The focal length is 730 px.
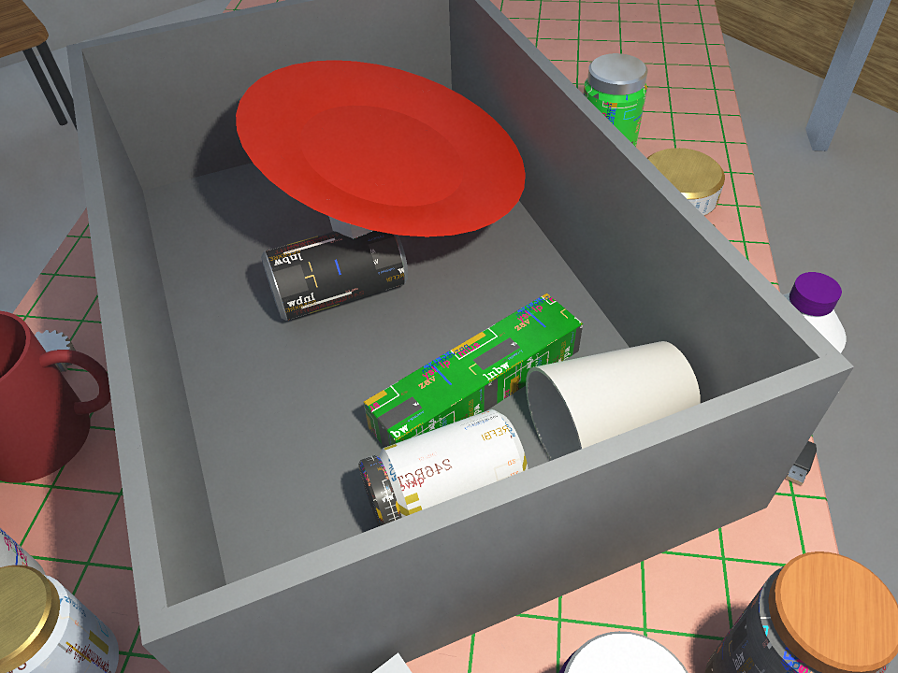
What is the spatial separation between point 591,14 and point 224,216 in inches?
24.58

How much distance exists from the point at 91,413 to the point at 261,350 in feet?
0.49

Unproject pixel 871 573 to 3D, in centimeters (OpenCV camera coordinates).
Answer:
(21.0, 11.8, 36.5)

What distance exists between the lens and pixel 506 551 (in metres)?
0.42

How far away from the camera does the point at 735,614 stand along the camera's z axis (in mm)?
499

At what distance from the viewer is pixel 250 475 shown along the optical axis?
0.58m

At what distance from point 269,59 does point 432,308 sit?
327 millimetres

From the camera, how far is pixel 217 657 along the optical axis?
0.37 metres

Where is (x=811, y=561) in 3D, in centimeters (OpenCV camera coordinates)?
(18.2, 11.3, 37.0)

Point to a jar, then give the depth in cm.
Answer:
[441, 465], 50.7 cm

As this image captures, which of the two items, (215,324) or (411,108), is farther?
(411,108)

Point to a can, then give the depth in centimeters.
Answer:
[333, 270], 64.8 centimeters

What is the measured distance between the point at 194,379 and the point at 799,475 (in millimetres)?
502

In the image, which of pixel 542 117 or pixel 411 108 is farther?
pixel 411 108

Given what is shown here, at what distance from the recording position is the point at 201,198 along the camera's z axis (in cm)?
80.8

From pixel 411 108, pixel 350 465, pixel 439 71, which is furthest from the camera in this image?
pixel 439 71

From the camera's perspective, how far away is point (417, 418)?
56.2cm

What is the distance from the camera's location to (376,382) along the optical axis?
634 millimetres

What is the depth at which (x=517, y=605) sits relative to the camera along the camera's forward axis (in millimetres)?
489
